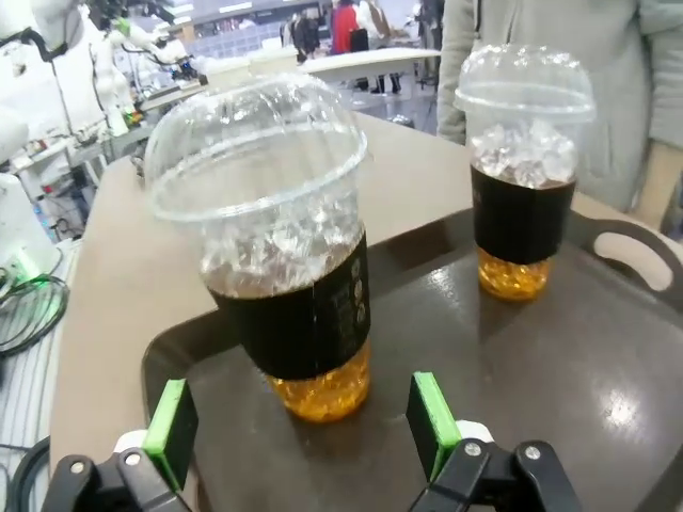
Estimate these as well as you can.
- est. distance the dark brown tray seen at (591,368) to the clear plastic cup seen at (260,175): 0.230 metres
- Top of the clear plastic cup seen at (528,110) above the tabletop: 0.179 metres
